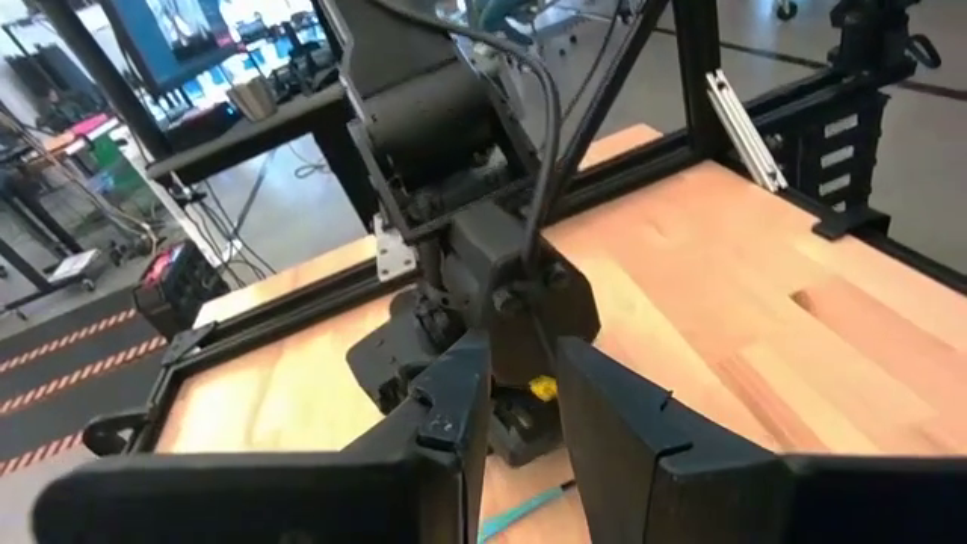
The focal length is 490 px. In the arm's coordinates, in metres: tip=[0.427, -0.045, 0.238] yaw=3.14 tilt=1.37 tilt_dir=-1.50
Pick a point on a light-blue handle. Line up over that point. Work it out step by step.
Light-blue handle: pixel (508, 516)
Where the gripper would land: below the picture
Offset right in the picture ≈ -0.079 m
Offset up in the picture ≈ 0.114 m
Picture right, in the arm's axes = (cos(yaw), sin(yaw)) = (cos(3.14), sin(3.14)) = (-1.000, 0.002)
Picture up, in the arm's axes = (-sin(yaw), cos(yaw)) = (-0.002, -1.000)
Move = offset right × picture right + offset up × picture up = -0.079 × (-1.000, 0.002) + 0.114 × (-0.002, -1.000) = (0.079, -0.114) m
Target = tip + move = (0.427, -0.045) + (0.079, -0.114) = (0.506, -0.159) m
Distance to move = √(0.079² + (-0.114)²) = 0.139 m
Already lined up (within 0.02 m)? 0.139 ≥ 0.02, so no
